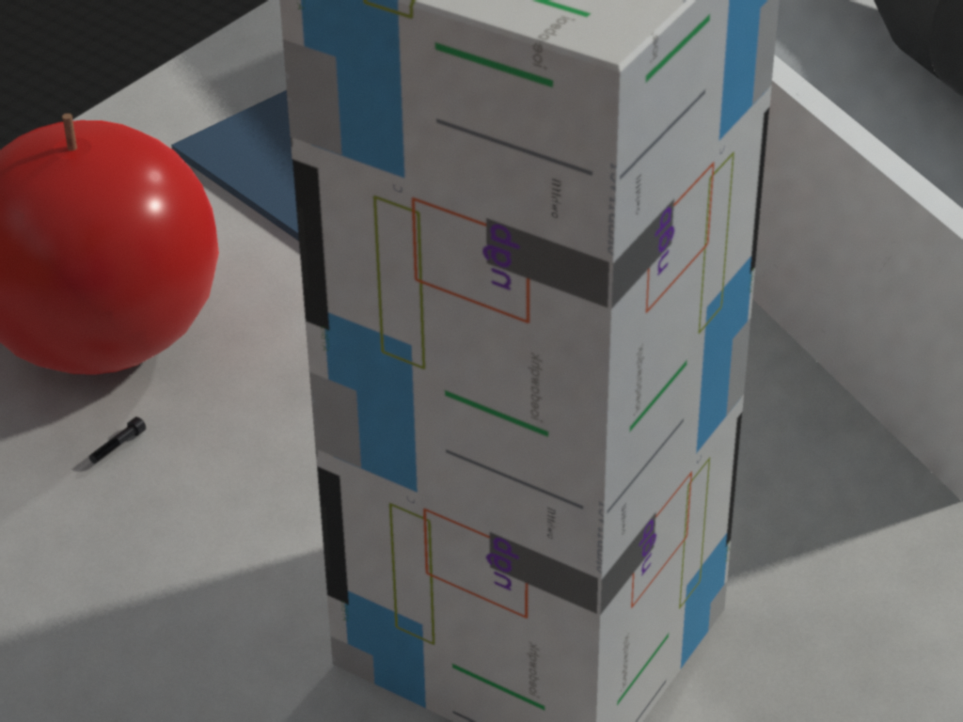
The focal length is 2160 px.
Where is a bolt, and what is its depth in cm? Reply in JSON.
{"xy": [118, 439], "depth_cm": 58.1}
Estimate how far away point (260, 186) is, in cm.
67.1
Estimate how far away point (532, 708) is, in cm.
48.8
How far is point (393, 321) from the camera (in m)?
0.438
